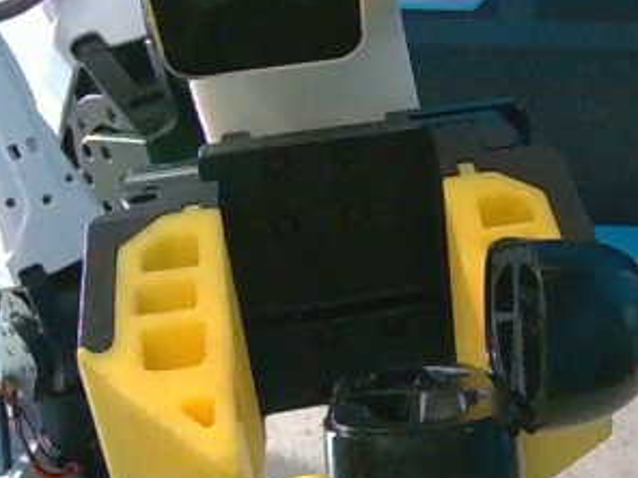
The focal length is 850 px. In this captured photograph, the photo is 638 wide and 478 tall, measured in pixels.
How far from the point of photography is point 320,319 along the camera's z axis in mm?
195

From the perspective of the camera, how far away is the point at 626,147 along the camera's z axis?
0.746 metres

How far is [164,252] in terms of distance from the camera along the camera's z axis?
0.547 ft

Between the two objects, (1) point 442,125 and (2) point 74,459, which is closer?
(1) point 442,125

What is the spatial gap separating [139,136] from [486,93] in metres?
0.481

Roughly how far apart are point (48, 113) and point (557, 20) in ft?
1.578

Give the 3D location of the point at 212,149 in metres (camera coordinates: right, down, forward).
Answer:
(-0.022, -0.019, 0.186)

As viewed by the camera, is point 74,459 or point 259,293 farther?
point 74,459

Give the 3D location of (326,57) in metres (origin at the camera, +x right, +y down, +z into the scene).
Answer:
(0.002, -0.037, 0.173)

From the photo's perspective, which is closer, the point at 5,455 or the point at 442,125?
the point at 442,125

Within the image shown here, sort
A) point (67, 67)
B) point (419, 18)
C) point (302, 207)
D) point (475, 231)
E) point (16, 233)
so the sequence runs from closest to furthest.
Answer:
point (475, 231) → point (302, 207) → point (67, 67) → point (16, 233) → point (419, 18)

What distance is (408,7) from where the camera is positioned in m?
0.713

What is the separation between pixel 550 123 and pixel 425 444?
0.707m

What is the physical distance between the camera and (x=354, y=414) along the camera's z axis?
86mm

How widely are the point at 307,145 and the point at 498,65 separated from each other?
57.9cm

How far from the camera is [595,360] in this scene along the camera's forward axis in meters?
0.083

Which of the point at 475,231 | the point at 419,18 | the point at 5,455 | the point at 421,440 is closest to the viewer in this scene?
the point at 421,440

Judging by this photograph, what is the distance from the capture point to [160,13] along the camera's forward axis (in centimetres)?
16.3

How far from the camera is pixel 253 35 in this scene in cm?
16.7

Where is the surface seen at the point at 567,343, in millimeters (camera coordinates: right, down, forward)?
(25, 11, 83)

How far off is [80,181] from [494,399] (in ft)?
1.361

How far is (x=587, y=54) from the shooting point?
0.707m

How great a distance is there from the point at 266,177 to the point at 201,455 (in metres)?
0.070
